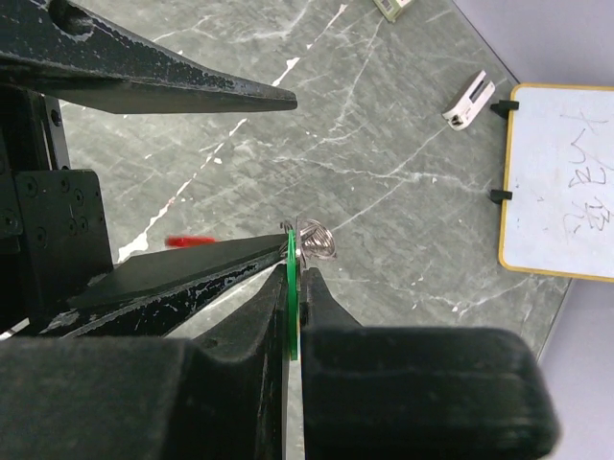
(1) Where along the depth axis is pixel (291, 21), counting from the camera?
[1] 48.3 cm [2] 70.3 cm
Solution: 1
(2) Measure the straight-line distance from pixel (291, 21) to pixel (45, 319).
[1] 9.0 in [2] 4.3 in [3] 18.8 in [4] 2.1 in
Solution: 3
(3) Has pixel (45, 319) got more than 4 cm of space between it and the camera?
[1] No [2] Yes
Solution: 2
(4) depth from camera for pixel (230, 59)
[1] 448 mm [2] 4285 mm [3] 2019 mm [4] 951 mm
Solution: 1
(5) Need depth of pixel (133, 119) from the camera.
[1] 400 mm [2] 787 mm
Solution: 1
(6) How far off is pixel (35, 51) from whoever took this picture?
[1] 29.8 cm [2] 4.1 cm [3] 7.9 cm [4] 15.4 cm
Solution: 3
